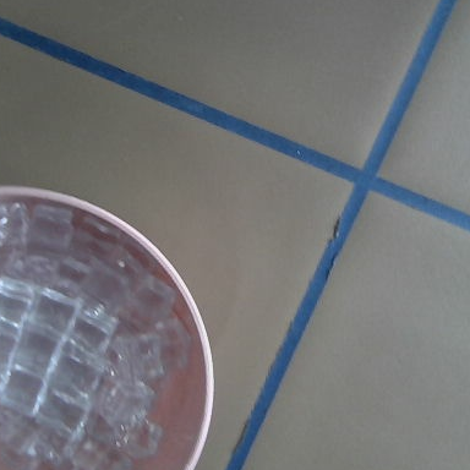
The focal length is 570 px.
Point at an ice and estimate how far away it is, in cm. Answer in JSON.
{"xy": [53, 220], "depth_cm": 32.1}
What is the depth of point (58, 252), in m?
0.321
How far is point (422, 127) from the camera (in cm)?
36.9
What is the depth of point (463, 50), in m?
0.365
